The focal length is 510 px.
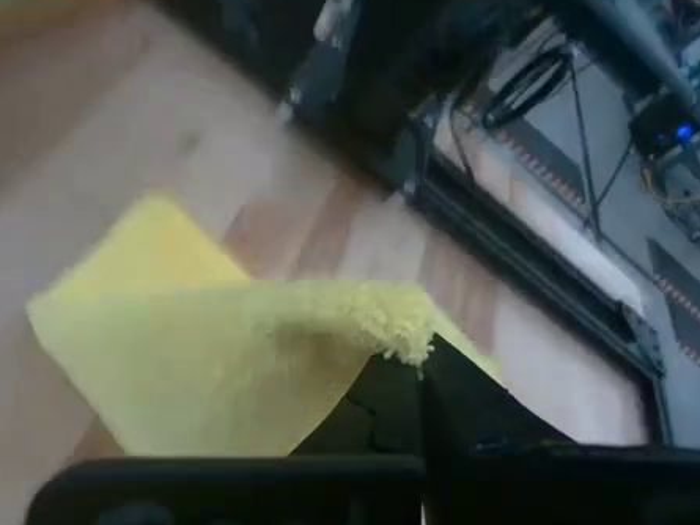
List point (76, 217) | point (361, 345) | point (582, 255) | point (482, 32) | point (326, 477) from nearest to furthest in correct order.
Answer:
point (326, 477), point (361, 345), point (76, 217), point (482, 32), point (582, 255)

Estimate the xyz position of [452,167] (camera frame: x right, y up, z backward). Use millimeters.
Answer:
(91, 85, -453)

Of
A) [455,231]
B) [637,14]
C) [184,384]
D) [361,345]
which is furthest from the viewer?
[637,14]

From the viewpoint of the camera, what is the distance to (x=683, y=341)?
116.28 inches

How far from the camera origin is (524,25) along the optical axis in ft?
1.06

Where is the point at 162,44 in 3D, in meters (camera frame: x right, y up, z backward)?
(-0.127, 0.148, -0.344)

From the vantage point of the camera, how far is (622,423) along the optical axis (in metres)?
0.45

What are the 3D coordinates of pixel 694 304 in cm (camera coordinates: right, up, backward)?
(230.8, -28.0, -337.3)

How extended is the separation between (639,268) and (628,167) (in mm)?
1341

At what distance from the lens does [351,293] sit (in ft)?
0.35

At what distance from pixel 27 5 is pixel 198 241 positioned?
0.17 metres

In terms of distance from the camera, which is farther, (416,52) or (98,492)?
(416,52)

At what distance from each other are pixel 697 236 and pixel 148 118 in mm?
4874

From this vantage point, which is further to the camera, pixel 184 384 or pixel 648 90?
pixel 648 90

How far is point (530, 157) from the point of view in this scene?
3025 millimetres

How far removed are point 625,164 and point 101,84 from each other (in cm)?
457.5

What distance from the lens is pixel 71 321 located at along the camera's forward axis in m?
0.21

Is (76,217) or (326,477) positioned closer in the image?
(326,477)

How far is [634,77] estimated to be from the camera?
0.76 metres

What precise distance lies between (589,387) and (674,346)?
2927 millimetres

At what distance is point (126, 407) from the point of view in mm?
204

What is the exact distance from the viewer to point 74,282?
0.23 m
